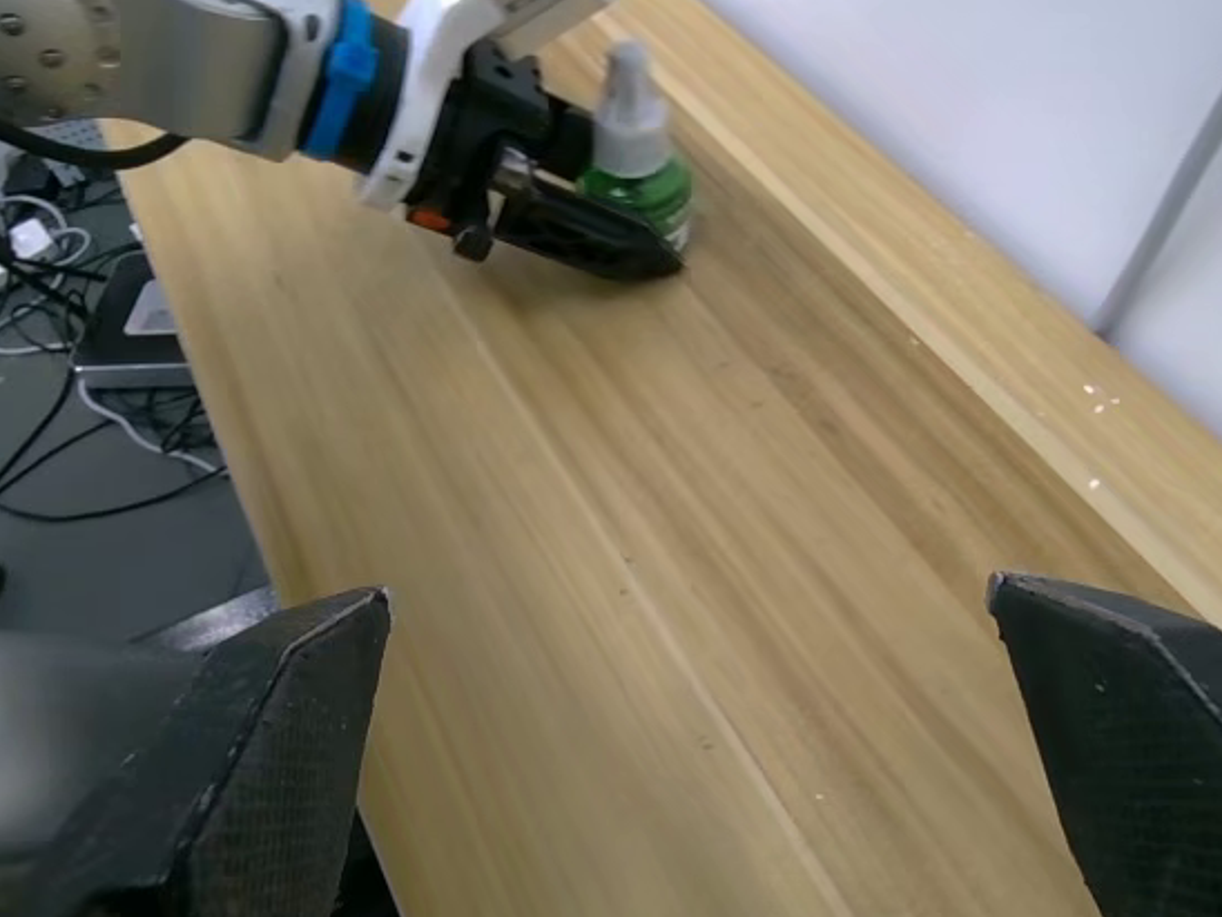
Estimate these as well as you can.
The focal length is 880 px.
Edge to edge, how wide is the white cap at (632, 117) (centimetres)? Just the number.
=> 2.6
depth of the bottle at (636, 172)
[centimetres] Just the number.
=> 32.6
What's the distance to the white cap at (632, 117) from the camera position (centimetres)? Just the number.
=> 31.5
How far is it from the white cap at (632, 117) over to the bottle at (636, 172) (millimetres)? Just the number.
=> 20
